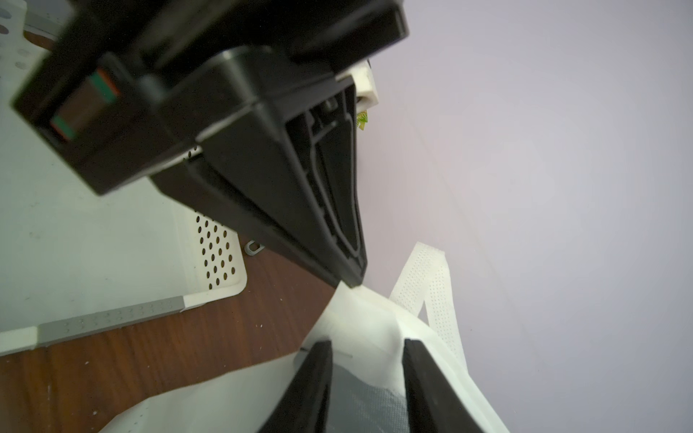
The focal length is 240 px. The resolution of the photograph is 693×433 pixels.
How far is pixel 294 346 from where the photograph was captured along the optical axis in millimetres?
405

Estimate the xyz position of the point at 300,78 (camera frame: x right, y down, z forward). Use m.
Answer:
(-0.015, -0.036, 0.067)

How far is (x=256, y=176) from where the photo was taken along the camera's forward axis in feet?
0.22

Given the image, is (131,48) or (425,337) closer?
(131,48)

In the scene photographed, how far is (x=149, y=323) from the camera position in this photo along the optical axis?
10.61 inches

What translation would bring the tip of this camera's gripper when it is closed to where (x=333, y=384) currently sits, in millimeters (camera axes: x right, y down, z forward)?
(-10, 13, 4)

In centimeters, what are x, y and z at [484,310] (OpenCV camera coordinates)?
(23.7, 16.0, 44.6)

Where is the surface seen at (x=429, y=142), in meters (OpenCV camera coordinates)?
(0.147, -0.139, 0.483)

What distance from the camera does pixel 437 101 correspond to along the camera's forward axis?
47.3 cm

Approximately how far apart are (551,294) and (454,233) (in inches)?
6.82

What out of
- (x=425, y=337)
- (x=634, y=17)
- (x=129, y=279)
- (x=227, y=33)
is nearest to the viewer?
(x=227, y=33)

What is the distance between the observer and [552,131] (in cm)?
39.1

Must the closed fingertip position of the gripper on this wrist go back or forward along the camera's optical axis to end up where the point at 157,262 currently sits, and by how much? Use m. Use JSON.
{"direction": "forward", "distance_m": 0.204}

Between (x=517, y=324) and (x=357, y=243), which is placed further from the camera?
(x=517, y=324)

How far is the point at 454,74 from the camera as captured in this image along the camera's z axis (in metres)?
0.46

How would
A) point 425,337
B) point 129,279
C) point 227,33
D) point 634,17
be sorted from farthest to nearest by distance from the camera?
point 634,17 > point 129,279 > point 425,337 > point 227,33

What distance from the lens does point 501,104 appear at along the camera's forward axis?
0.42 m

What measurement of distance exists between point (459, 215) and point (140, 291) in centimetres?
48.7

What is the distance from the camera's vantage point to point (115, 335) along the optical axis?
244 mm

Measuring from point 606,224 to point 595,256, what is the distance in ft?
0.15

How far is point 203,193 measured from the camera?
7.4cm

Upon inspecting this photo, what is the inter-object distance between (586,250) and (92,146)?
0.53 metres

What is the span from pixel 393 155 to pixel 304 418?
49.9 centimetres

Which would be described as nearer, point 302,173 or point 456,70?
point 302,173

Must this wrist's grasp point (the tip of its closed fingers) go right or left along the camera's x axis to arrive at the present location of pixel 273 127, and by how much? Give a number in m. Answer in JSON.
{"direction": "left", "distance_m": 0.020}

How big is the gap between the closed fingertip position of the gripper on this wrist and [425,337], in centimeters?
3.1

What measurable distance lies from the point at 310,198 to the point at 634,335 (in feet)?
1.75
